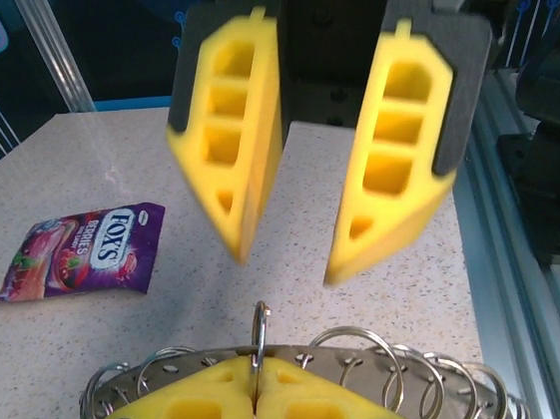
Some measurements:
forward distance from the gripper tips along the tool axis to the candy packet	275 millimetres
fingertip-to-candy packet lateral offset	163 millimetres to the left
